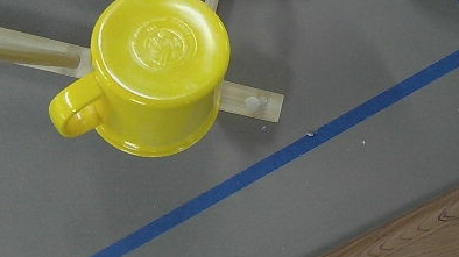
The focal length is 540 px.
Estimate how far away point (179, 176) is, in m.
0.36
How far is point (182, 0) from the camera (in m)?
0.28
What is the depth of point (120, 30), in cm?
25.9
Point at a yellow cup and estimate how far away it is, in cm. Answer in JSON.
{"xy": [148, 97], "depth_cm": 25.0}
